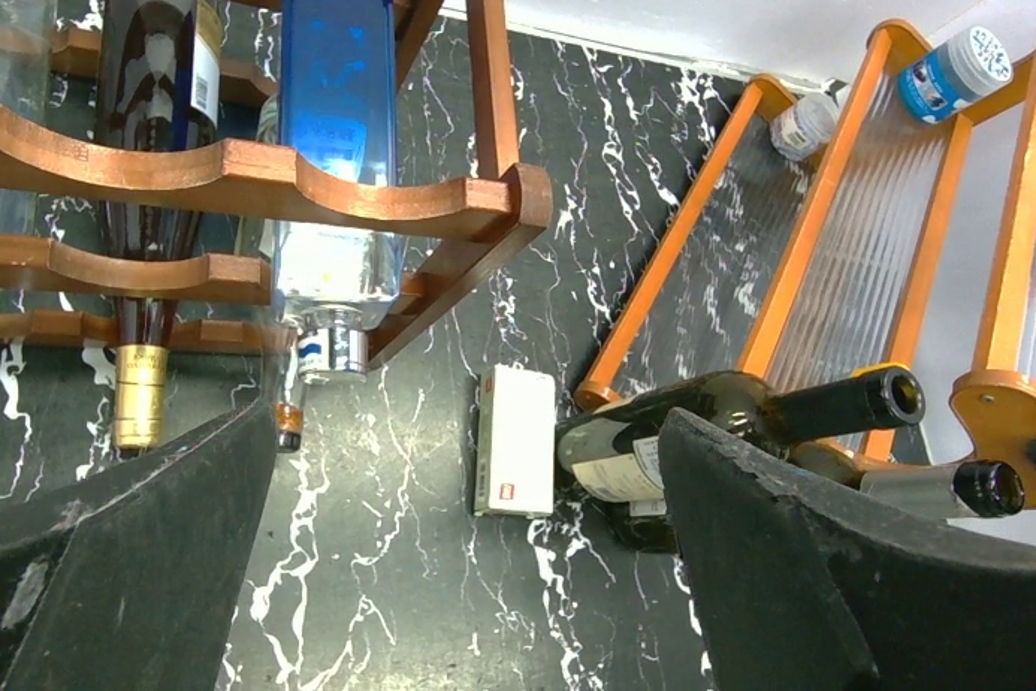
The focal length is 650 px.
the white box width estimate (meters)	0.060
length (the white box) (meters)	0.112
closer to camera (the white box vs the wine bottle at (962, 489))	wine bottle
